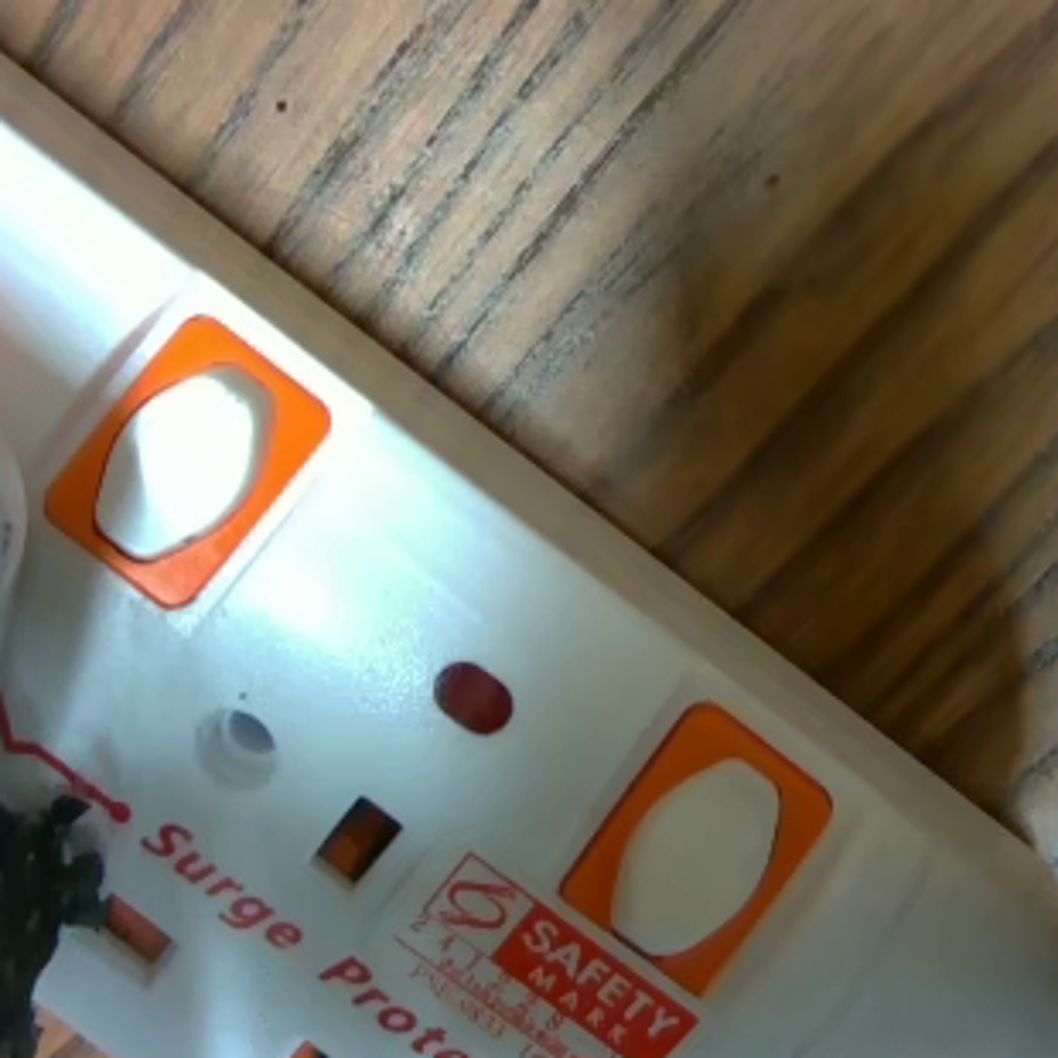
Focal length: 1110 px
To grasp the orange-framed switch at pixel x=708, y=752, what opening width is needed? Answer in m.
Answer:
about 0.016 meters
